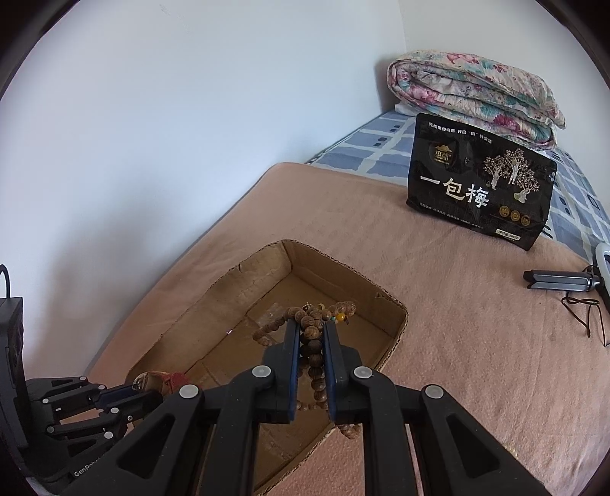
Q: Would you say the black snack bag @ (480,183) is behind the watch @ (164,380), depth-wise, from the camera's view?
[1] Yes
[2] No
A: 1
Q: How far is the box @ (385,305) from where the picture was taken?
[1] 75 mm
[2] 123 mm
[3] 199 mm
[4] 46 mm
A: 3
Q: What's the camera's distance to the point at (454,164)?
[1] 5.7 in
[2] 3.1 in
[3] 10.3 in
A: 3
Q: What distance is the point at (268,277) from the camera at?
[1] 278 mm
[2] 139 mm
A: 1
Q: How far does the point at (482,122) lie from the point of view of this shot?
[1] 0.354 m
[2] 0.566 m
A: 2
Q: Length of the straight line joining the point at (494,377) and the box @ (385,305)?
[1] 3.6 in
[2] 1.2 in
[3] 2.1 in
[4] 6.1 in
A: 4
